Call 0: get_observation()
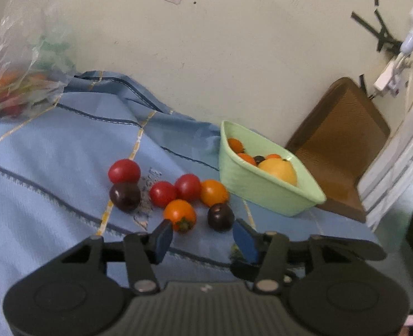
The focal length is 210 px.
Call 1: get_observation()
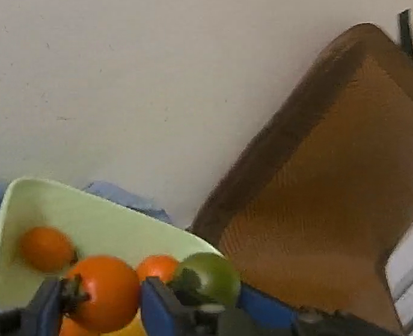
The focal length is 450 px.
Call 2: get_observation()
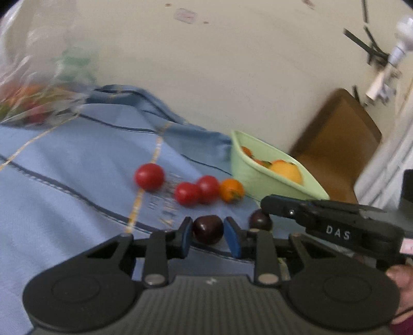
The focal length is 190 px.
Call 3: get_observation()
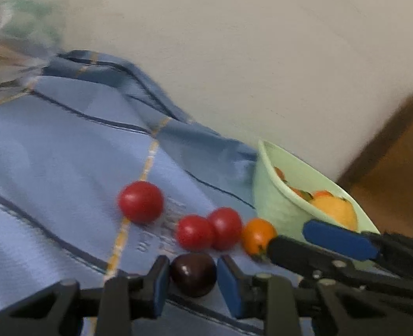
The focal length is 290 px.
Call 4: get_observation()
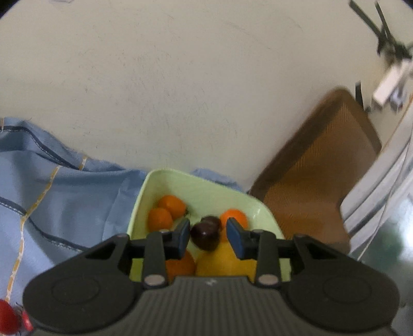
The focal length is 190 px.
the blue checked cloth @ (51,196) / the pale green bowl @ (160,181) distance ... 0.134 m
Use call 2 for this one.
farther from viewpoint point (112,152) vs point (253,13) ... Point (253,13)
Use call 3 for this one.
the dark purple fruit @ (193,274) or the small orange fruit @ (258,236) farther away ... The small orange fruit
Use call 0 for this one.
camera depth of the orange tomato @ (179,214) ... 0.165 m
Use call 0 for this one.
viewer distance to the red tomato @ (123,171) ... 0.179 m
